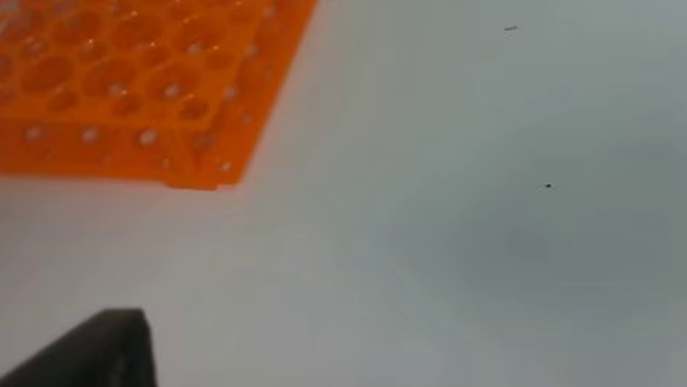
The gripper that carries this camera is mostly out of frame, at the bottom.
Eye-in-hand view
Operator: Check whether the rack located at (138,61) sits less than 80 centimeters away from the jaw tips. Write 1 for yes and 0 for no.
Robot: 1
